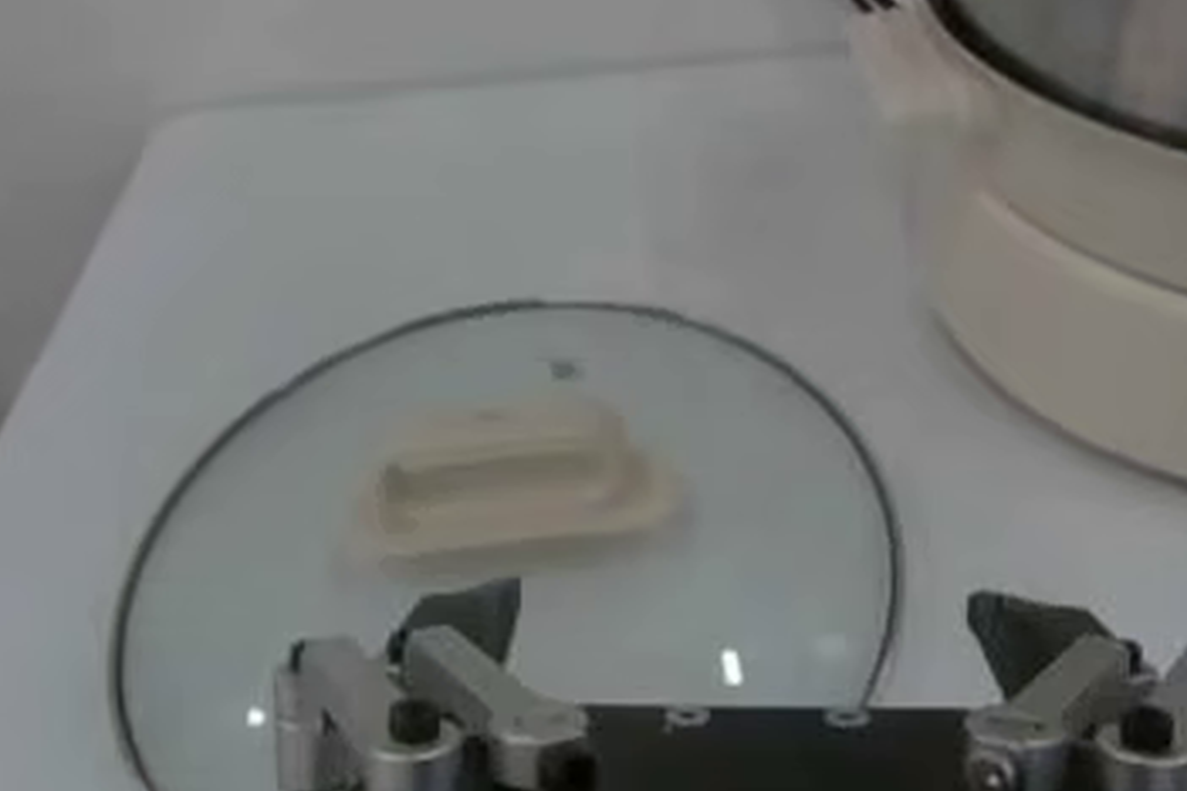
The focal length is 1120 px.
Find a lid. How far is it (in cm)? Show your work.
Pixel: (590, 447)
Edges: (115, 709), (852, 431)
Span in the image = sqrt((852 - 115)**2 + (709 - 431)**2) = 788 px
Real span ~ 27.7 cm
Depth = focal length * real span / span in the image = 1120 * 27.7 / 788 = 39.4 cm
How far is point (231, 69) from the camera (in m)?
0.647
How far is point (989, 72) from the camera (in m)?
0.383
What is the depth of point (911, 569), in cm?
40.0
